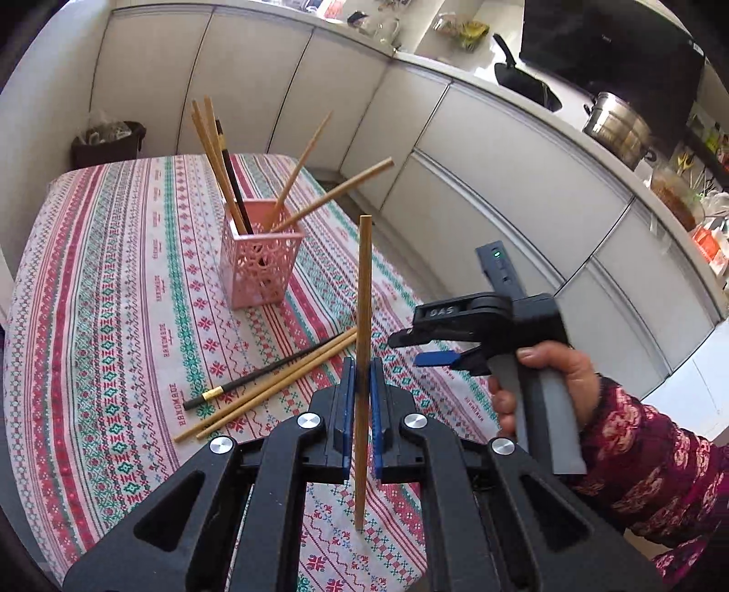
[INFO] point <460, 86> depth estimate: 74 cm
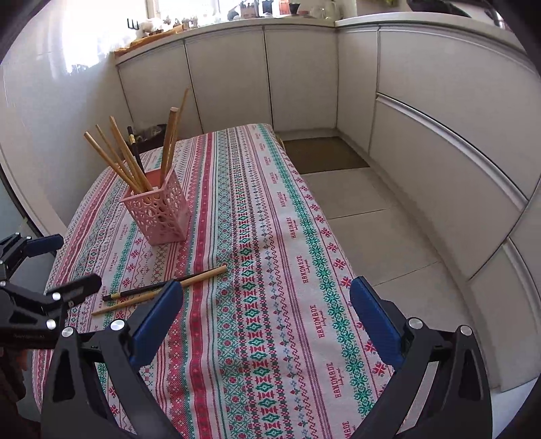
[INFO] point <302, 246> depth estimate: 28 cm
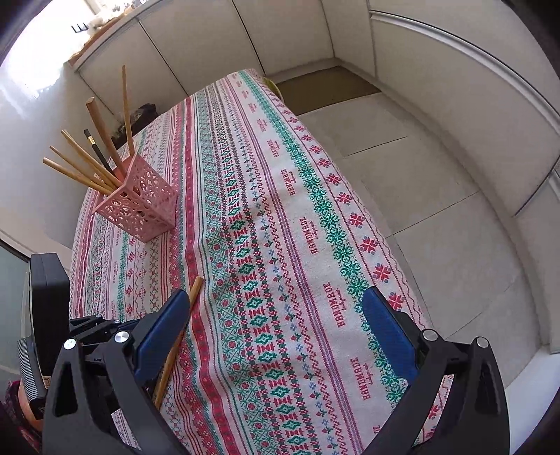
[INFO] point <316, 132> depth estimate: 73 cm
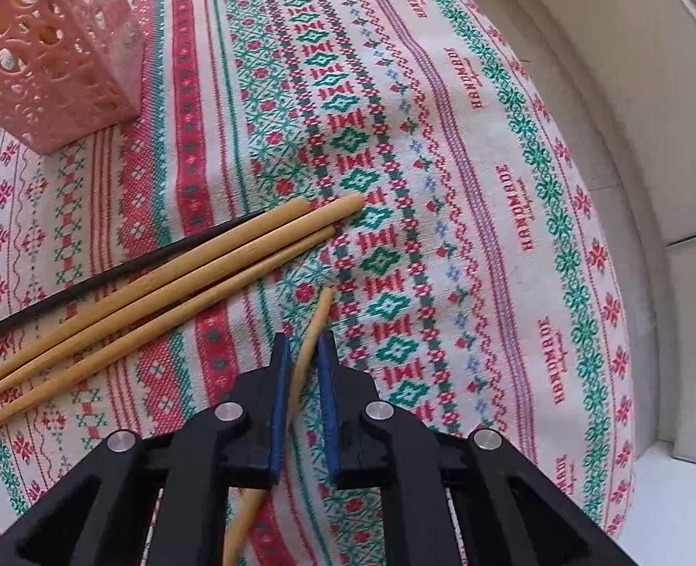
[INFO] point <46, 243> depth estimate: 12 cm
